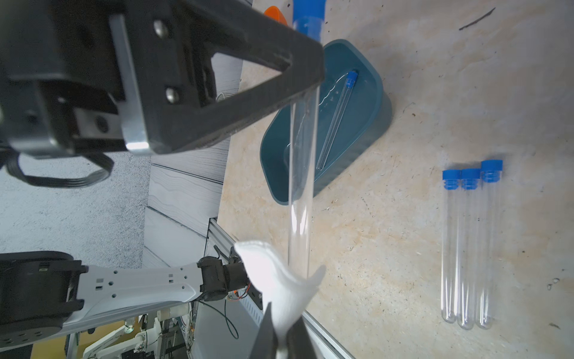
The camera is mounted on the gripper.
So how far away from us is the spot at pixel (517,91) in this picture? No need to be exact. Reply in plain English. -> The camera is 8 inches from the spot at pixel (517,91).
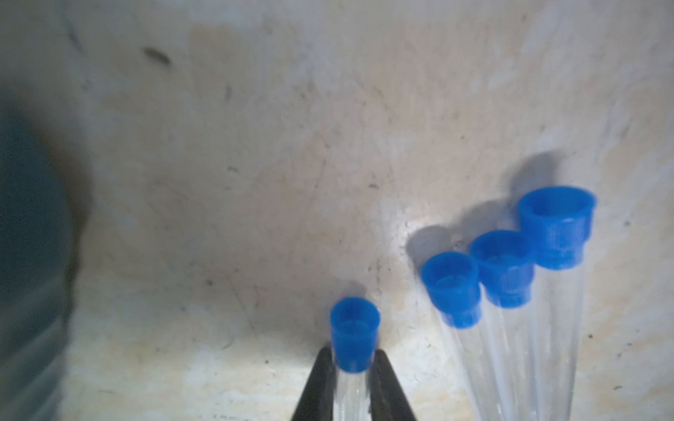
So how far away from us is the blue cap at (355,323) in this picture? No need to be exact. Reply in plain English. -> The camera is 3 inches from the blue cap at (355,323).
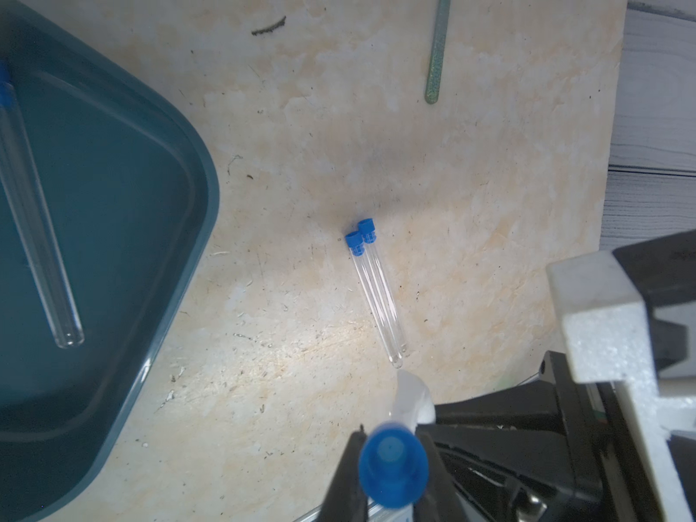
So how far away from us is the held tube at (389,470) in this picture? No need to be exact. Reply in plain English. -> The camera is 3 inches from the held tube at (389,470).
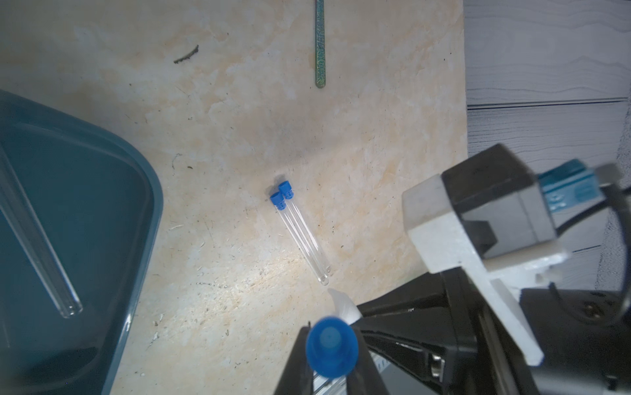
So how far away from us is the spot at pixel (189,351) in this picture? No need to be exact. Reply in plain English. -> The camera is 10 inches from the spot at pixel (189,351).
